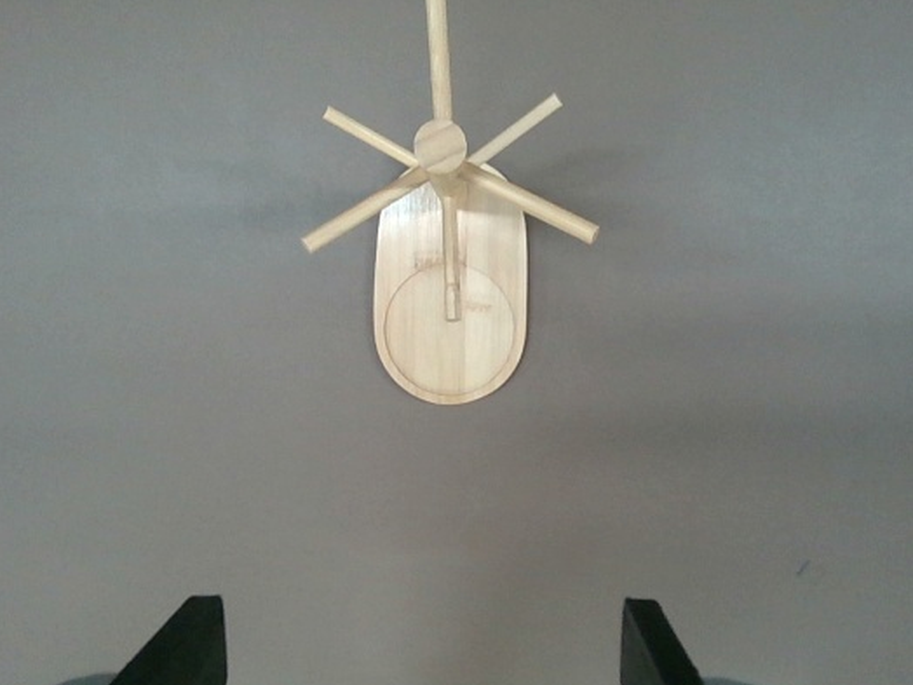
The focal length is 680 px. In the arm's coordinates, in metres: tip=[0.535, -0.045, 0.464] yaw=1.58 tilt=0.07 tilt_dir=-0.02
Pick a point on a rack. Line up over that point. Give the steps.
Rack: at (445, 255)
Spot straight below the gripper: (455, 372)
Gap right in the image: about -0.006 m
Gap up in the image: about 0.105 m
Image right, in the arm's axes = (cos(yaw), sin(yaw)) = (cos(1.58), sin(1.58)) = (-0.009, 1.000)
Image up, in the arm's axes = (-sin(yaw), cos(yaw)) = (-1.000, -0.009)
Move = gap right * image right + gap up * image up = -0.006 * (-0.009, 1.000) + 0.105 * (-1.000, -0.009) = (-0.105, -0.007) m
Goal = tip + move = (0.535, -0.045) + (-0.105, -0.007) = (0.430, -0.052) m
Distance to move = sqrt((-0.105)^2 + (-0.007)^2) = 0.105 m
Lined up before moving (within 0.02 m)? 0.105 >= 0.02, so no
